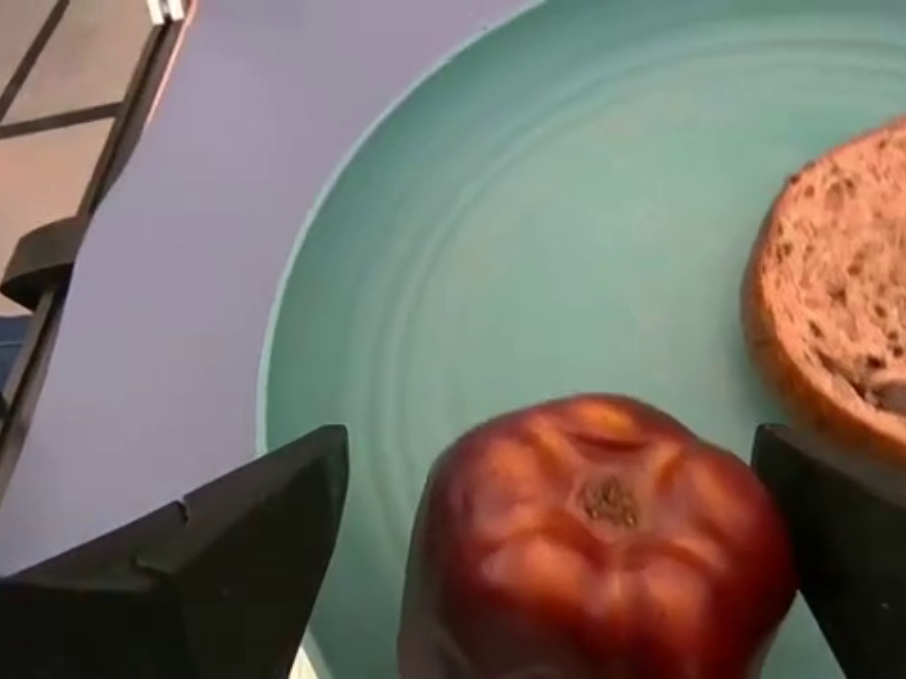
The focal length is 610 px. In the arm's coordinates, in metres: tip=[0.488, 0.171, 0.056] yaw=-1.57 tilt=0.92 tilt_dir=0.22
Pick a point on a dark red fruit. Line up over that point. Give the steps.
Dark red fruit: at (591, 538)
Spot straight below the gripper: (584, 506)
Offset right in the picture: about 0.009 m
Offset up in the picture: about -0.024 m
Picture right, in the arm's axes = (cos(yaw), sin(yaw)) = (cos(-1.57), sin(-1.57)) = (0.001, -1.000)
Picture up, in the arm's axes = (-sin(yaw), cos(yaw)) = (1.000, 0.001)
Move = offset right * picture right + offset up * picture up = 0.009 * (0.001, -1.000) + (-0.024) * (1.000, 0.001) = (-0.024, -0.009) m
New position = tip + move = (0.488, 0.171) + (-0.024, -0.009) = (0.464, 0.162) m
Length of the move = sqrt((-0.024)^2 + (-0.009)^2) = 0.026 m
Lined up to begin with (within 0.02 m)? 0.026 >= 0.02, so no
